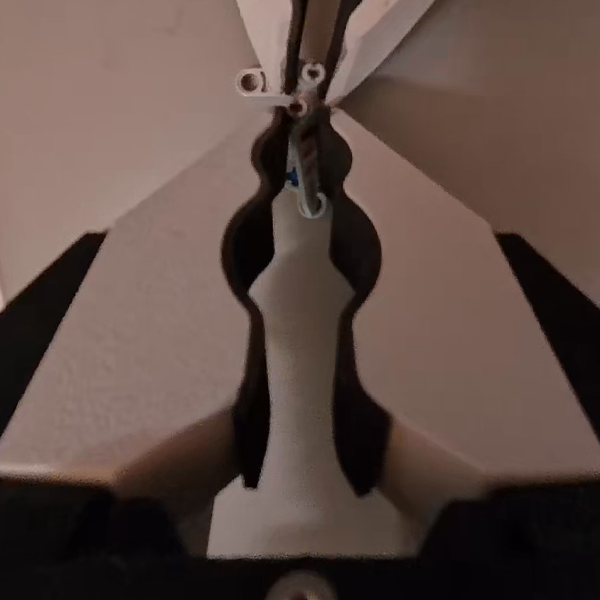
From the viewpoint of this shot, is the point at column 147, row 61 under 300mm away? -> yes
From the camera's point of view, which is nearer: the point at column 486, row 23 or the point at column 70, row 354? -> point at column 70, row 354
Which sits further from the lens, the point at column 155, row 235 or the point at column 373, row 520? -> point at column 373, row 520
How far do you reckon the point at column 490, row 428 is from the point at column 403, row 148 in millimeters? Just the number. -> 108
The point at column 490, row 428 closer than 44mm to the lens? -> no
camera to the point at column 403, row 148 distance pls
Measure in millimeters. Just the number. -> 164
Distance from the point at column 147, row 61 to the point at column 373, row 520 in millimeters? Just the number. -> 143
